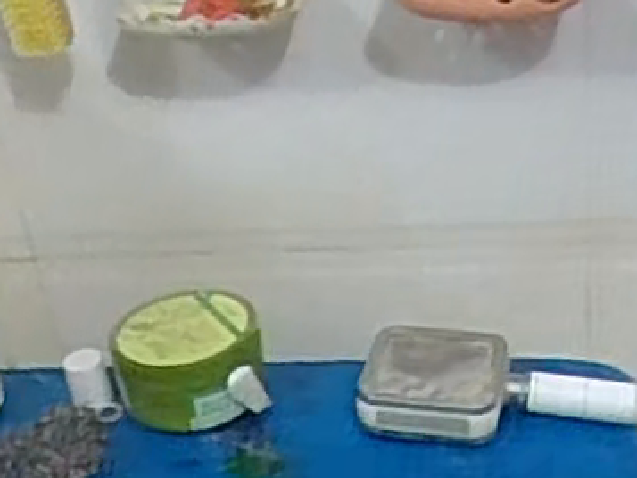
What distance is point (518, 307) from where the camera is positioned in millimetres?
898

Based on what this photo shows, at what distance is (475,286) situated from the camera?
2.952 ft

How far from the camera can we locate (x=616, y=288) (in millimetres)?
880

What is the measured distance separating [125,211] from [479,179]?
0.926 ft

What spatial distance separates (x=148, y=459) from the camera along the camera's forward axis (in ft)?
2.535

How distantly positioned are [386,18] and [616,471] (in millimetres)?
342

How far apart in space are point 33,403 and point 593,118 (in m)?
0.442

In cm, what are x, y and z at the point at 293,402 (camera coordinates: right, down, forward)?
(-1.6, 11.0, 79.9)

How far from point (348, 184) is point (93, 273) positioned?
0.755 feet

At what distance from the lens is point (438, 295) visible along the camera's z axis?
35.73 inches

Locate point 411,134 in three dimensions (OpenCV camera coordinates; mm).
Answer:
(68, -76, 863)

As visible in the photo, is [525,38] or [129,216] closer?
[525,38]

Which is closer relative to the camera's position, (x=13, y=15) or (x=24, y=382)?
(x=13, y=15)

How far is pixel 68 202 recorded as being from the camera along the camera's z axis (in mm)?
944

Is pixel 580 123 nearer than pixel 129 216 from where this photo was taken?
Yes

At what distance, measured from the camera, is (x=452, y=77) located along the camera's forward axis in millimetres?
840

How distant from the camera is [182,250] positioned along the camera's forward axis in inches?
37.71

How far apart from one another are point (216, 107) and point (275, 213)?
9.2 cm

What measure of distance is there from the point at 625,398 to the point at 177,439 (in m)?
0.293

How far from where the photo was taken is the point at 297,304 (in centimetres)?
93.5

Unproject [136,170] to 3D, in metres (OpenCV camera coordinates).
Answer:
(-0.140, -0.053, 0.931)
